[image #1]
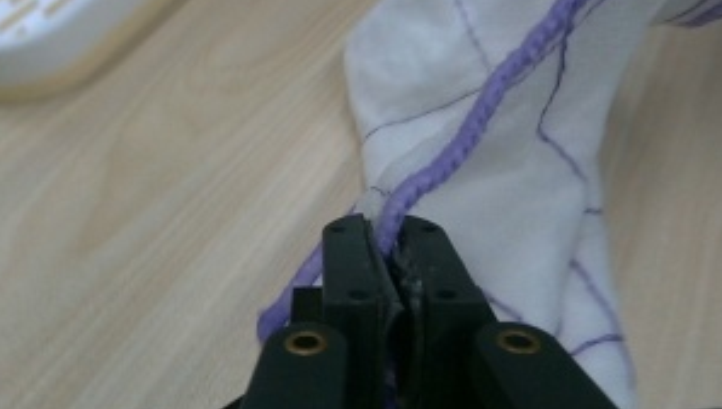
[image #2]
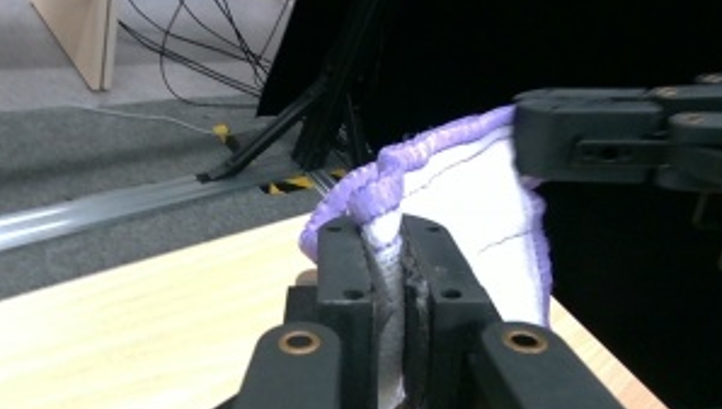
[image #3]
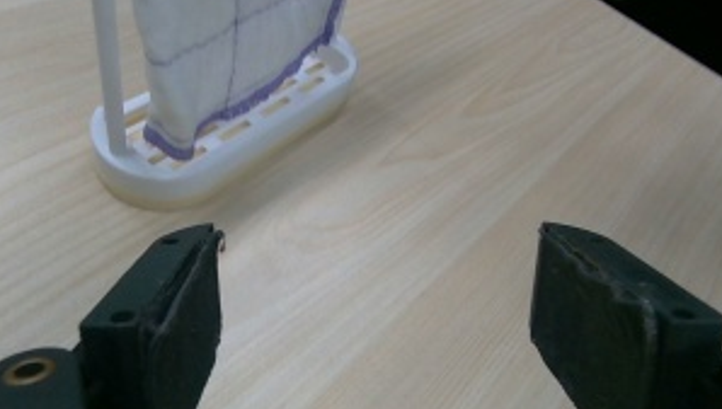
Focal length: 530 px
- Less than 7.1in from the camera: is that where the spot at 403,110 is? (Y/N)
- N.
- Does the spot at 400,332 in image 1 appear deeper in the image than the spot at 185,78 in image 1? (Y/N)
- N.
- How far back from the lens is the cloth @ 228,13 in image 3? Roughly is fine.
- Roughly 8in.
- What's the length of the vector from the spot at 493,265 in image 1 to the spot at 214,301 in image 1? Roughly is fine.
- Roughly 3in.
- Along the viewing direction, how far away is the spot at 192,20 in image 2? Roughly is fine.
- Roughly 74in.
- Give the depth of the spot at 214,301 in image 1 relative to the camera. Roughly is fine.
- Roughly 6in.
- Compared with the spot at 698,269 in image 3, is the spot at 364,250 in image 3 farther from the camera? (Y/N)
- N.
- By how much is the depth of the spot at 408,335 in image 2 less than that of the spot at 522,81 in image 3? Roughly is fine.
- 12in.
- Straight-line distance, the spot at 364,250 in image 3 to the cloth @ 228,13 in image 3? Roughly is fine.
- Roughly 5in.
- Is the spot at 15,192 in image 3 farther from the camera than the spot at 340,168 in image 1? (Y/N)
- Y.
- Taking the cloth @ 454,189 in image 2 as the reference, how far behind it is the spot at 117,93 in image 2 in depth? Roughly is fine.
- Roughly 55in.
